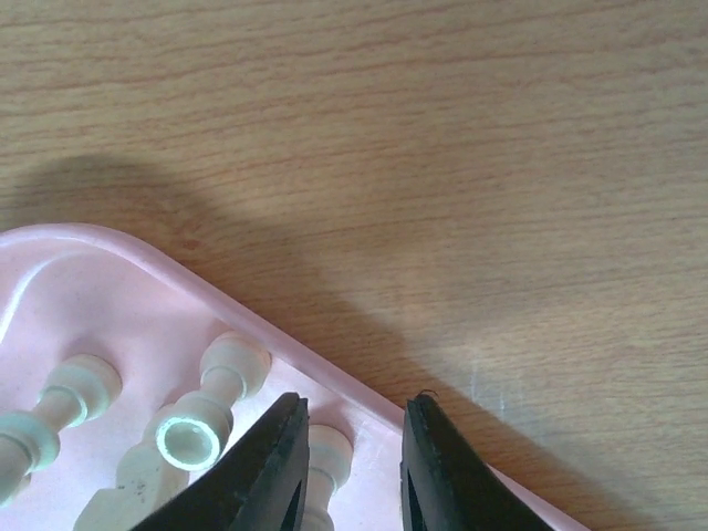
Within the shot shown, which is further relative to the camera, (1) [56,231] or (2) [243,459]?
(1) [56,231]

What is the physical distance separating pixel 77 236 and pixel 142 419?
57 millimetres

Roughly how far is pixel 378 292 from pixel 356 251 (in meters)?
0.012

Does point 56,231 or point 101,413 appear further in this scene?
point 101,413

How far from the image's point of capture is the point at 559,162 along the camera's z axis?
93 mm

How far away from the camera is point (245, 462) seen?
62mm

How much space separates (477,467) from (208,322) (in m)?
0.072

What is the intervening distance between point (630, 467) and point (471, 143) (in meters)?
0.098

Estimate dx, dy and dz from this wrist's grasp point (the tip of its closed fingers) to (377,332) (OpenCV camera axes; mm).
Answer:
(5, -17, 13)

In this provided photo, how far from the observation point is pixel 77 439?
4.79 inches

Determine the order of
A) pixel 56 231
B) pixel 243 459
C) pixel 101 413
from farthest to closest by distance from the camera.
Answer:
pixel 101 413, pixel 56 231, pixel 243 459

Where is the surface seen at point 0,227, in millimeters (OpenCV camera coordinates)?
(-88, -9, 106)

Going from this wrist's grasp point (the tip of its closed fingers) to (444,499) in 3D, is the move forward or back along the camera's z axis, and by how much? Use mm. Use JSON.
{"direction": "back", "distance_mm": 38}

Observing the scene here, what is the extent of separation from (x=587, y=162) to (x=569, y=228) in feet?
0.049

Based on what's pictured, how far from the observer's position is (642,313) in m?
0.103

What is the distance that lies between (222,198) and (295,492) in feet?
0.212

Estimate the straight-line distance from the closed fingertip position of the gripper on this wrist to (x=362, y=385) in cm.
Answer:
0.9

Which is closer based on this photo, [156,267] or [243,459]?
[243,459]

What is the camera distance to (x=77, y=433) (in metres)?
0.121

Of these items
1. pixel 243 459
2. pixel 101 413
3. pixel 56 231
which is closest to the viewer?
pixel 243 459

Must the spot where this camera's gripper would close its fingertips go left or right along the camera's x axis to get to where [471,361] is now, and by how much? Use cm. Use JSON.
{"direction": "right", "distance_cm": 2.9}

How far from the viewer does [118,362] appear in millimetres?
113

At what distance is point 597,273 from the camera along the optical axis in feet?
0.329

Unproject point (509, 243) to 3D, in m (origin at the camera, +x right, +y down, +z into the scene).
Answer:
(0.036, -0.005, 0.099)

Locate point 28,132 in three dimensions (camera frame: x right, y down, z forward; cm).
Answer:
(-7.5, -3.0, 9.8)

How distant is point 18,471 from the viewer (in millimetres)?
85

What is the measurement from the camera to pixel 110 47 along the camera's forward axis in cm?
9.2
